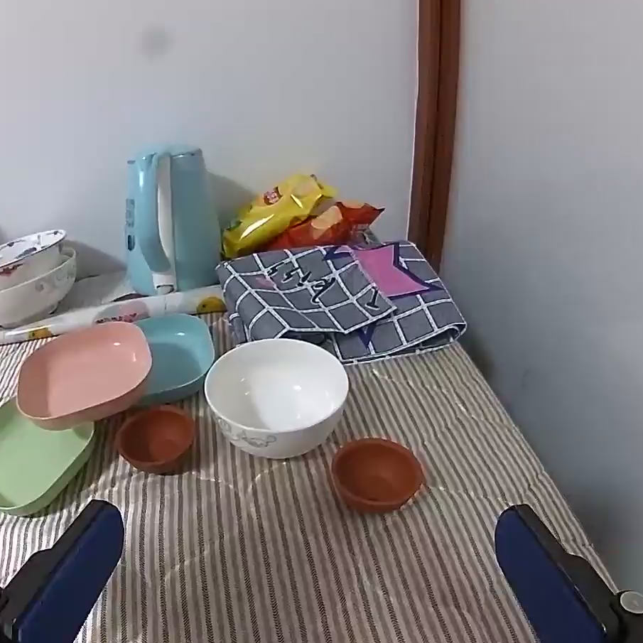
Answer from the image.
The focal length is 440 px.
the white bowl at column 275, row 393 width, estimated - 11.8 centimetres
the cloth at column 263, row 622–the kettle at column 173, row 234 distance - 46.7 centimetres
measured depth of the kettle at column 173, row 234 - 53.0 centimetres
